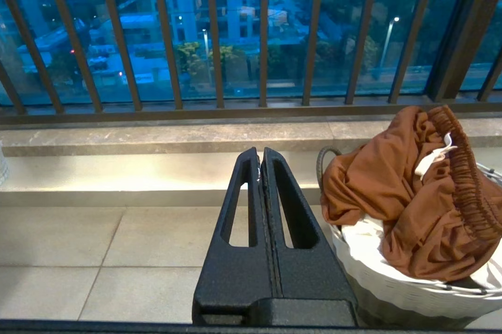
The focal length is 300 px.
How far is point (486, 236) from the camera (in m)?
0.43
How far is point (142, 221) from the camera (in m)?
1.01
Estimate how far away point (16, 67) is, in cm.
90.4
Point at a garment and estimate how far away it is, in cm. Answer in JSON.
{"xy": [399, 199], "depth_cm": 48.9}
